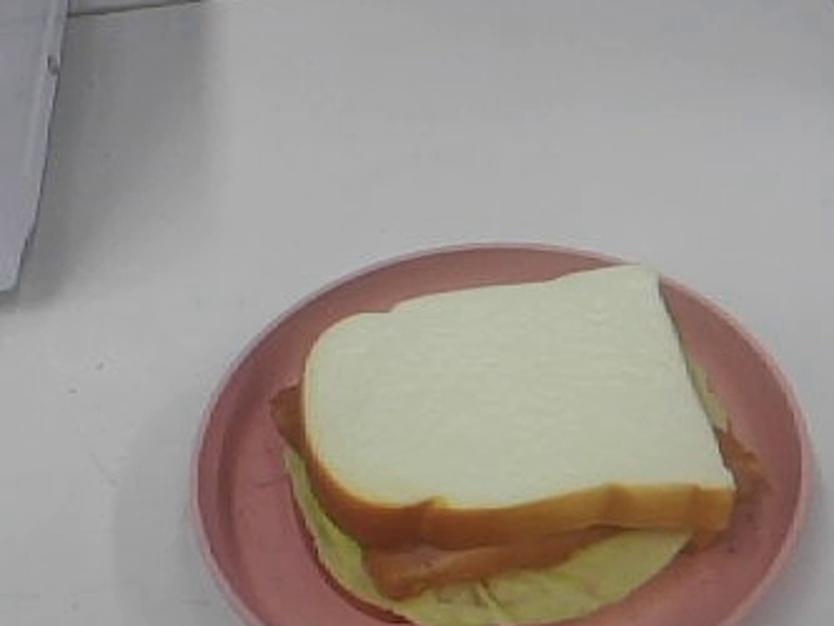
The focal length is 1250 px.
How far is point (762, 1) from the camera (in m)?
0.651
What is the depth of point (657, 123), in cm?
58.9
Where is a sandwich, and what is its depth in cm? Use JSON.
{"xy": [512, 451], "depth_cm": 39.5}
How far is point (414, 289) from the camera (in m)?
0.484
